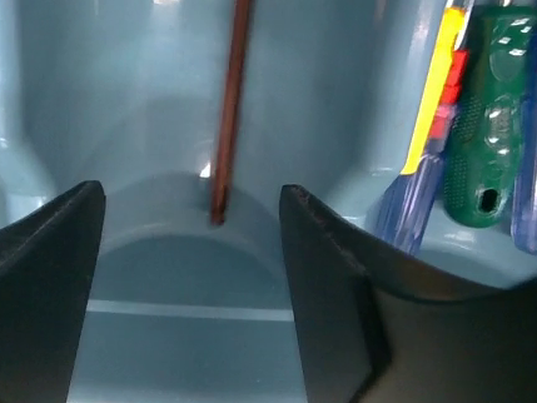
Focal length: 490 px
As seen from the camera, a string stretched from the gripper to the yellow handle seen at (452, 24) would run in which direction, right or left?
right
Suppose the wrist-camera picture is spun 180 degrees. Of the green handle seen at (485, 143) or the yellow handle seen at (452, 24), which ends up closer to the image's bottom?
the yellow handle
If the arm reached for the image centre instead of the yellow handle seen at (452, 24), which way would it need to shift to reach the yellow handle seen at (452, 24), right or left?
right
